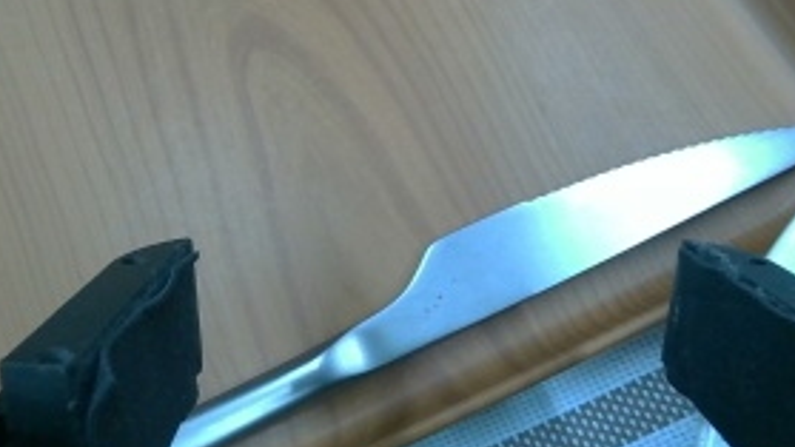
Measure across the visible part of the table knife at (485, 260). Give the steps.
True span ≈ 2.0 cm
Endpoints: (468, 225), (506, 304)
Apparent span = √((506 - 468)² + (304 - 225)²) = 88 px
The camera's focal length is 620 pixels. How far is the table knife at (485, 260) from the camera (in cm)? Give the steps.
Distance = focal length × true span / apparent span = 620 × 2.0 / 88 = 14.1 cm
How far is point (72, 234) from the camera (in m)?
0.162
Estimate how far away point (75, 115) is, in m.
0.171
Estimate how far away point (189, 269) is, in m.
0.091
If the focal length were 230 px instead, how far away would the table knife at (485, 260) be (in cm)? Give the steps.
Distance = focal length × true span / apparent span = 230 × 2.0 / 88 = 5.2 cm
